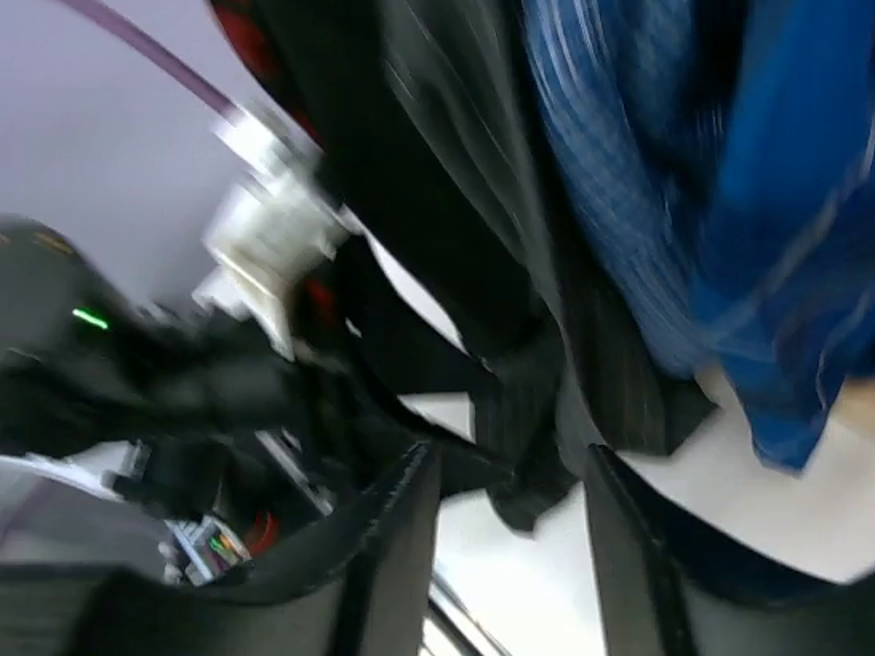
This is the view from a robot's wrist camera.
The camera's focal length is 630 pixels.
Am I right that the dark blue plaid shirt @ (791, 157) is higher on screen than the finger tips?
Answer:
yes
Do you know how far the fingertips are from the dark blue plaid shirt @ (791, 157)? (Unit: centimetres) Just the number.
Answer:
9.0
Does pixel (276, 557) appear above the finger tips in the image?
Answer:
no
